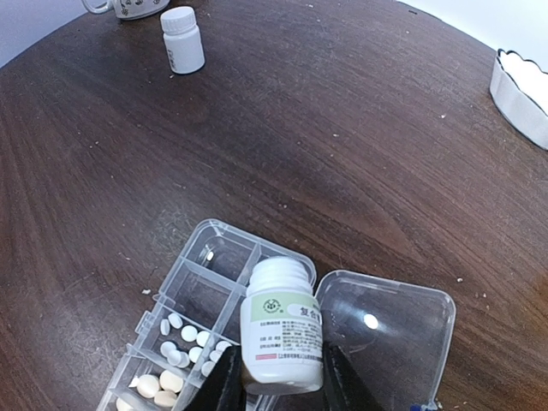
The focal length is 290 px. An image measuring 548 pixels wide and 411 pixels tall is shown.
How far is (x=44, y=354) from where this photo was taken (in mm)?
115

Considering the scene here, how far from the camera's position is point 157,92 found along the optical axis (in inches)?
9.01

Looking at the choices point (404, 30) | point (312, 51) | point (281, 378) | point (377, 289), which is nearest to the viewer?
point (281, 378)

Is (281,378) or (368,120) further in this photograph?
(368,120)

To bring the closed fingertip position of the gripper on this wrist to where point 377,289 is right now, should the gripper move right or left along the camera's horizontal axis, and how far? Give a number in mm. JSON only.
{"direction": "right", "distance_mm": 52}

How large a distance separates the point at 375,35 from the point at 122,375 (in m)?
0.396

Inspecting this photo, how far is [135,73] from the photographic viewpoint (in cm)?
24.7

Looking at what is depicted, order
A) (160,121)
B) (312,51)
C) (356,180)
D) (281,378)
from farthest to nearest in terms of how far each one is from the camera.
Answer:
(312,51), (160,121), (356,180), (281,378)

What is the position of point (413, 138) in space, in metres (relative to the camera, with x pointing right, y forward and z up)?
(0.106, 0.208, 0.051)

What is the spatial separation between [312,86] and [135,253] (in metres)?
0.189

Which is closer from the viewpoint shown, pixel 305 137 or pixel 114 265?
pixel 114 265

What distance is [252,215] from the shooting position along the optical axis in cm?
16.9

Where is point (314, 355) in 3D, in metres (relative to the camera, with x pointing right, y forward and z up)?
(0.011, 0.080, -0.047)

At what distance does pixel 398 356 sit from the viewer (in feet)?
0.418

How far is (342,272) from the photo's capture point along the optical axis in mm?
151

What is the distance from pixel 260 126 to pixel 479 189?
0.174m

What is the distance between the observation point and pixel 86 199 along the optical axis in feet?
0.558

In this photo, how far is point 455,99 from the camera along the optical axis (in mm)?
242

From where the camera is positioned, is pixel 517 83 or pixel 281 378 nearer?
pixel 281 378

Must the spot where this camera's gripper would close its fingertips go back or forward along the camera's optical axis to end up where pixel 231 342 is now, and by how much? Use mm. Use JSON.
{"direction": "forward", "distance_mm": 32}

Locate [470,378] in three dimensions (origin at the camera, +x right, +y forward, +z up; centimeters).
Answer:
(10.8, 11.7, -9.8)

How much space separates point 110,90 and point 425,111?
0.964 feet

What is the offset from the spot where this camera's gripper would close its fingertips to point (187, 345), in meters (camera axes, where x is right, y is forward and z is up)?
(-0.046, 0.035, -0.015)

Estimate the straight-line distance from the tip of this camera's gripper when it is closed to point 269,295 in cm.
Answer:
2.4

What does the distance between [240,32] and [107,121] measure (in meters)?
0.179

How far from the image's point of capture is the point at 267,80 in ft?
0.779

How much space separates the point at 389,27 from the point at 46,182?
1.375 feet
